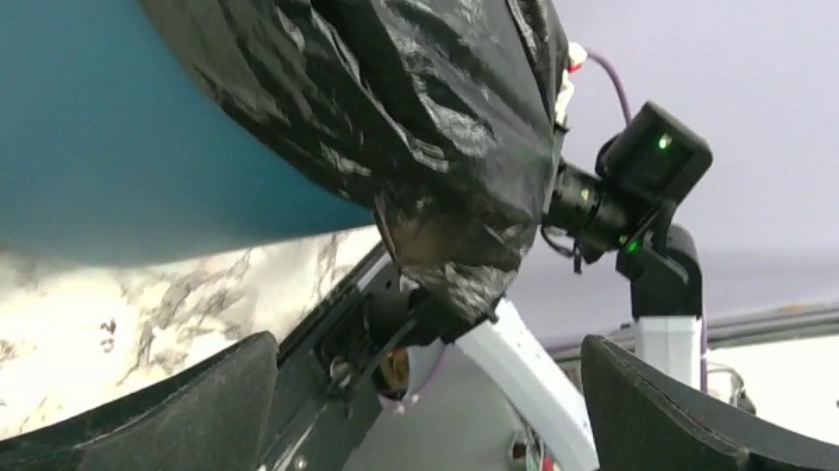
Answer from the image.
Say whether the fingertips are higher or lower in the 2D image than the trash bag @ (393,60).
lower
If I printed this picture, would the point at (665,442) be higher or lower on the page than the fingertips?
lower
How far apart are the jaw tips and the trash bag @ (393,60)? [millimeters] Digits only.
80
